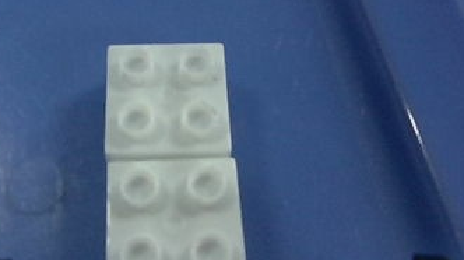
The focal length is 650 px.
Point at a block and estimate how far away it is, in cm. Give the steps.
Location: (175, 242)
Opposite edges: (106, 236), (242, 232)
Size in the image = sqrt((242 - 106)^2 + (236 - 232)^2) = 136 px
True size ≈ 3.2 cm
Distance from the camera = focal length * true size / size in the image = 650 * 3.2 / 136 = 15.3 cm
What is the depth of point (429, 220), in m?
0.172
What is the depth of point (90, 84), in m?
0.195
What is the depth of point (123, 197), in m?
0.155
